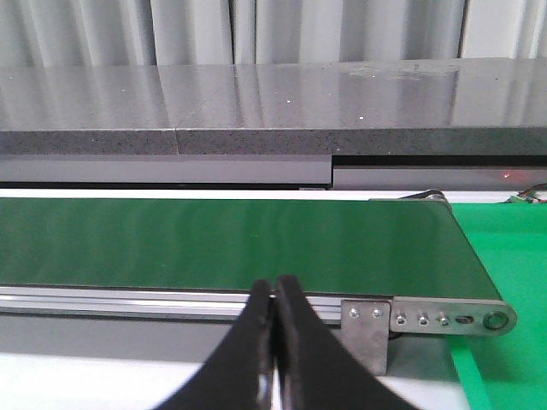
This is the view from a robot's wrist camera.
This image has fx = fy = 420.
Query: Please report how much more distance separates the camera from the surface at column 415, row 40 than from the surface at column 307, row 236. Use a full sentence.
Result: Along the viewing axis, the surface at column 415, row 40 lies beyond the surface at column 307, row 236 by 76.9 cm.
Query: Please report how much more distance separates the camera from the surface at column 123, row 128 than from the surface at column 467, row 251. Use a full sentence.
Result: Along the viewing axis, the surface at column 123, row 128 lies beyond the surface at column 467, row 251 by 27.4 cm.
Query: Please report how much more distance separates the camera from the surface at column 162, row 357 than from the surface at column 483, row 281. Use a full sentence.
Result: Along the viewing axis, the surface at column 162, row 357 lies beyond the surface at column 483, row 281 by 4.6 cm.
Query: Find the real distance, not the image one, between the surface at column 162, row 357 and the surface at column 415, row 40. Use a full sentence.
Result: A string stretched from the surface at column 162, row 357 to the surface at column 415, row 40 would measure 106.9 cm.
Query: Is the surface at column 79, row 319 less than 20 cm from the camera? (yes/no)
Result: No
Query: Kindly provide the distance between the surface at column 123, row 128 and the surface at column 467, row 251. Use a full sentence.
Result: The distance separating the surface at column 123, row 128 and the surface at column 467, row 251 is roughly 48.4 cm.
